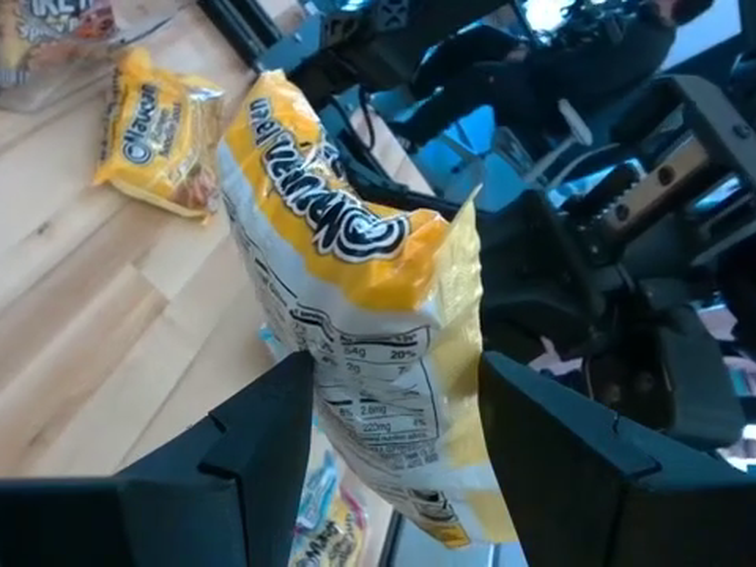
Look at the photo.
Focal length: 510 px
What's the spacing between the jaw tips and the yellow packet near (163,115) (inches)? Reply in plain English.
Answer:
Close to 15.4 in.
